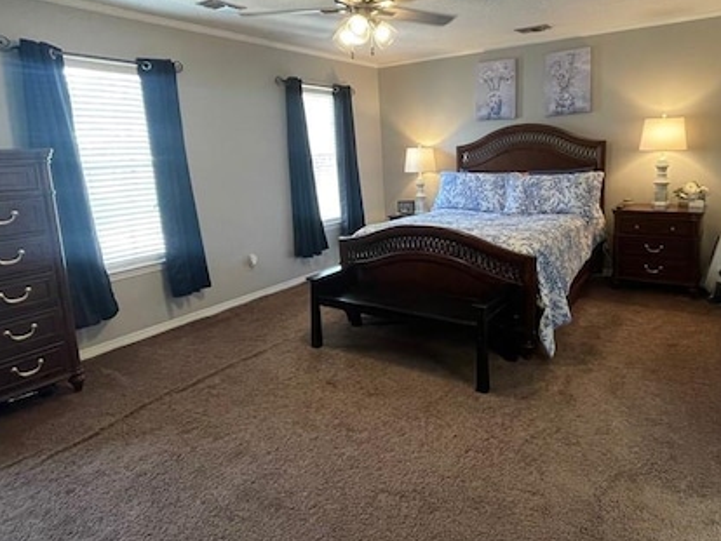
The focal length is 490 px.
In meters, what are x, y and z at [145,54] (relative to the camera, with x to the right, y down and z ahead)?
(-1.58, -1.62, 3.75)

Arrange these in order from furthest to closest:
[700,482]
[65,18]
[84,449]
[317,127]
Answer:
[317,127] > [65,18] > [84,449] > [700,482]

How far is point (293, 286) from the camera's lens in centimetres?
506

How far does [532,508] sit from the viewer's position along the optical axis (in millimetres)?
1853

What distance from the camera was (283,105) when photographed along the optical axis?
469 cm

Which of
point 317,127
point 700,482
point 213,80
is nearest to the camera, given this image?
point 700,482

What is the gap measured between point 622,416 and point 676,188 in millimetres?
2744

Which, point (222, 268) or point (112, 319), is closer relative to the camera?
point (112, 319)

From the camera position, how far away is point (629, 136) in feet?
13.8

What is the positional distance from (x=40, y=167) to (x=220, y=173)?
61.6 inches

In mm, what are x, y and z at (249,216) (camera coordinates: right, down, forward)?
(-987, -513, 4612)

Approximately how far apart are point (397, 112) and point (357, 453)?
4.37 meters

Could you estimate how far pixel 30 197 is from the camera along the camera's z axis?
2.87 meters

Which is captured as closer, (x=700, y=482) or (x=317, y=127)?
(x=700, y=482)

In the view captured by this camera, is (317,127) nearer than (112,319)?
No

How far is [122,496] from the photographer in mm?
2192

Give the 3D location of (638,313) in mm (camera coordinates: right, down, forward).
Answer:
(2180, 337, 3600)

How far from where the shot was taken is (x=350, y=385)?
293cm

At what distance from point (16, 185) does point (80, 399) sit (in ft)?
4.08

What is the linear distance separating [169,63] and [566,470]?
379cm

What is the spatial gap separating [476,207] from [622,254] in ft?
4.56

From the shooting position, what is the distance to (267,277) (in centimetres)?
487

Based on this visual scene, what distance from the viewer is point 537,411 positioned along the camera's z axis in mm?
2472
